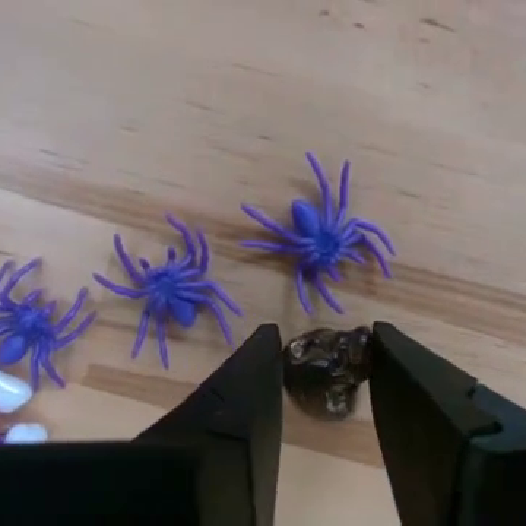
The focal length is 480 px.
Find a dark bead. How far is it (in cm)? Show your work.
Position in the image: (326, 355)
Opposite edges: (326, 329), (326, 418)
Size in the image = 418 − 329 = 89 px
Real size ≈ 2.2 cm
Distance = focal length × real size / size in the image = 480 × 2.2 / 89 = 11.9 cm
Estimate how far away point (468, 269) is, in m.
0.109
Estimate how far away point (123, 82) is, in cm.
10.0
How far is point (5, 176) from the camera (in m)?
0.106
